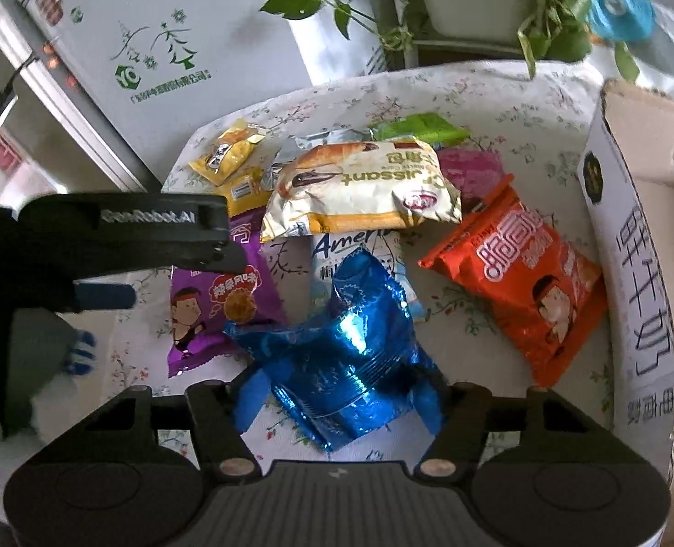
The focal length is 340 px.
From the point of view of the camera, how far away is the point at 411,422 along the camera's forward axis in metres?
0.168

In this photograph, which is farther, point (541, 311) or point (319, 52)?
point (319, 52)

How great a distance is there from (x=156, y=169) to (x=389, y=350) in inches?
30.68

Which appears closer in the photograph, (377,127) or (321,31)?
(377,127)

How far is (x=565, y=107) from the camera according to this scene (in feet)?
0.887

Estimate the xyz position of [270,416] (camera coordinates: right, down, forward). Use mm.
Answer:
(-40, 85, 189)

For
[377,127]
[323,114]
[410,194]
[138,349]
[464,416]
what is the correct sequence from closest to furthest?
1. [464,416]
2. [410,194]
3. [138,349]
4. [377,127]
5. [323,114]

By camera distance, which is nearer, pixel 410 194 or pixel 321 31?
pixel 410 194

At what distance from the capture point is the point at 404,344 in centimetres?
12.6

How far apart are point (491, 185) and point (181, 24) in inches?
16.76

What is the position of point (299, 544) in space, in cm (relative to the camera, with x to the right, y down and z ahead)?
(-0.5, 3.8, 3.7)

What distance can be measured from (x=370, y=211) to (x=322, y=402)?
0.114 meters

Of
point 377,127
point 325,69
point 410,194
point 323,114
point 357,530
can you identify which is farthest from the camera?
point 325,69

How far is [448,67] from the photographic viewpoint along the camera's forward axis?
1.168 ft

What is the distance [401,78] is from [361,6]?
0.231 m

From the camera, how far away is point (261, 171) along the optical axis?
0.304 m

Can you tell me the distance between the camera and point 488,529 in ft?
0.121

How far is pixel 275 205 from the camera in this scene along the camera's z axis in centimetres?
20.2

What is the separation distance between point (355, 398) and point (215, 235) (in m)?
0.080

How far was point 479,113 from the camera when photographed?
0.950 ft

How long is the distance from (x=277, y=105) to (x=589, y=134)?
13.76 inches

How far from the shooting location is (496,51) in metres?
0.461

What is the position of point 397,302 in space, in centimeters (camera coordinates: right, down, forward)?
(2.3, 1.1, 12.6)
